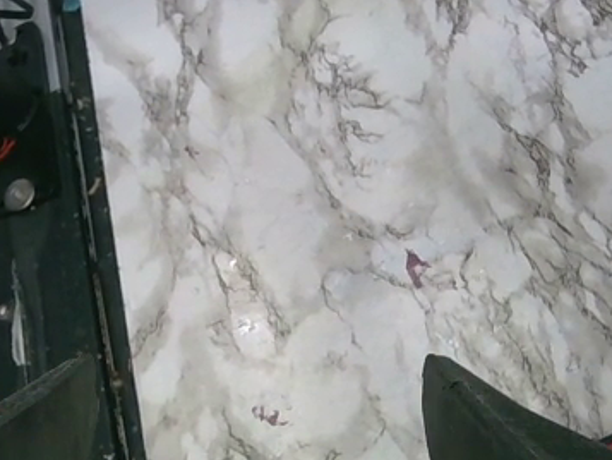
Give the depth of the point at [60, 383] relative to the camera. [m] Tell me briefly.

0.124 metres.

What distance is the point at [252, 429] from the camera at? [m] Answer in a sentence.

The point at [252, 429] sits about 0.424 metres away.

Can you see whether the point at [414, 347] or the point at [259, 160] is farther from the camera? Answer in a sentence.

That's the point at [259, 160].

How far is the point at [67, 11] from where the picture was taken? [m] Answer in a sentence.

It's roughly 0.650 metres from the lens.

